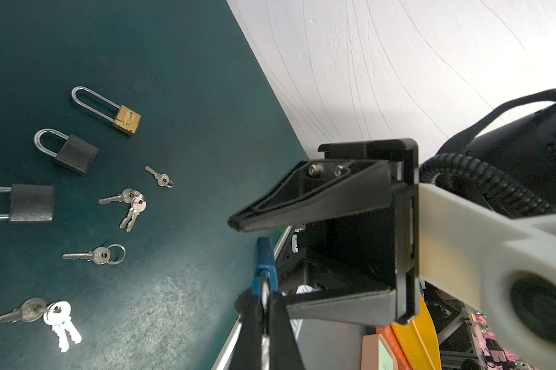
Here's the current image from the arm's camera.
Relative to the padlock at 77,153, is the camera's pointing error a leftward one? No
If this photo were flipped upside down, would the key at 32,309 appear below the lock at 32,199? No
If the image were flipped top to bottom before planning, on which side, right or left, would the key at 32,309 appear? Left
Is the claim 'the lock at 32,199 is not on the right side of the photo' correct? Yes
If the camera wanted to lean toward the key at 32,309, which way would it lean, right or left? Left
